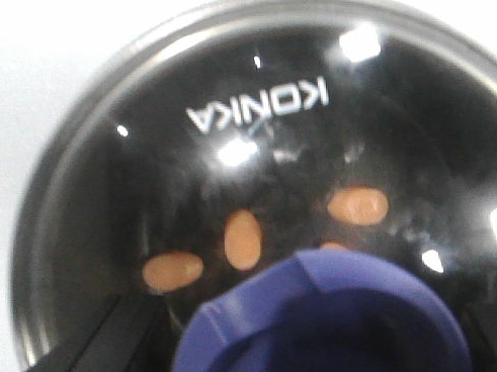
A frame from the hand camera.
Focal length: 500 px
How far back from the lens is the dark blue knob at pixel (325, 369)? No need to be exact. I'd estimate 4 inches.
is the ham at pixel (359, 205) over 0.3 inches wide yes
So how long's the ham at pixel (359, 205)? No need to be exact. I make the ham at pixel (359, 205) about 1 inch.
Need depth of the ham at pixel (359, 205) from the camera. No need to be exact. Close to 9 inches.
